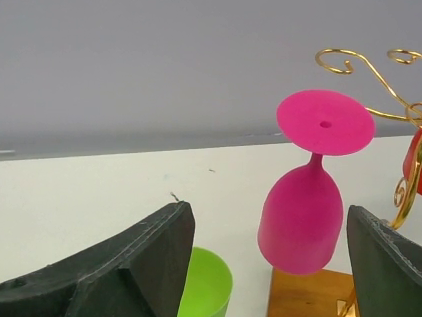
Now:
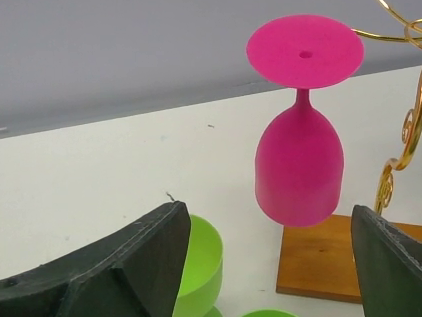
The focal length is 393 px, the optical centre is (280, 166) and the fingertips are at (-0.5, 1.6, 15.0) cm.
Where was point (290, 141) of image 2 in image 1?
[299, 195]
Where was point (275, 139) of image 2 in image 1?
[285, 192]
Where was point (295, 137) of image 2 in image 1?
[304, 193]
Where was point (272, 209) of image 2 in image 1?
[272, 254]
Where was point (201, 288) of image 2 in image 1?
out of view
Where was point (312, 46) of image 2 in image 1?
[331, 118]
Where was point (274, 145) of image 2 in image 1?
[284, 197]
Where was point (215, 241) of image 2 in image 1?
[222, 275]
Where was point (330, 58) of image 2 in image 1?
[346, 130]
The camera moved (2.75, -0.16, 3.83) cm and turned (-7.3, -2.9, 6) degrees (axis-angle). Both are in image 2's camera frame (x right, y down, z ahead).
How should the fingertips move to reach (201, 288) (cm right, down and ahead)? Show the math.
Same point in image 1: out of view, so can't triangulate
Depth ≈ 31.9 cm
Right of the camera = (x - centre x) * depth / focal length = (201 - 280) * 31.9 / 393 = -6.4 cm
Down from the camera = (y - centre y) * depth / focal length = (288 - 166) * 31.9 / 393 = 9.9 cm
From the fingertips = (right, down, depth) - fingertips = (-6.4, 9.9, 31.9) - (-0.5, 1.6, 15.0) = (-5.9, 8.3, 16.9) cm
Between the fingers? no
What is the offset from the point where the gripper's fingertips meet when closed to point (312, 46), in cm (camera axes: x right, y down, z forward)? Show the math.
Same point in image 1: (331, 118)
Lens distortion: small
With the camera's turn undone = (331, 118) rotated by (7.3, 2.9, -6) degrees = (345, 59)
Disparity in x = 345 - 312 = 33 px
Pixels from centre = 345 - 280 = 65 px
Depth = (focal length * move right - pixels from centre * move ahead) / disparity = (393 * 2.75 - 65 * 3.83) / 33 = (1080.75 - 248.95) / 33 = 831.8 / 33 = 25.2 cm
Right of the camera = (x - centre x) * depth / focal length = (312 - 280) * 25.2 / 393 = 2.1 cm
Down from the camera = (y - centre y) * depth / focal length = (46 - 166) * 25.2 / 393 = -7.7 cm
From the fingertips = (right, down, depth) - fingertips = (2.1, -7.7, 25.2) - (-0.5, 1.6, 15.0) = (2.6, -9.3, 10.2) cm
Between the fingers? no
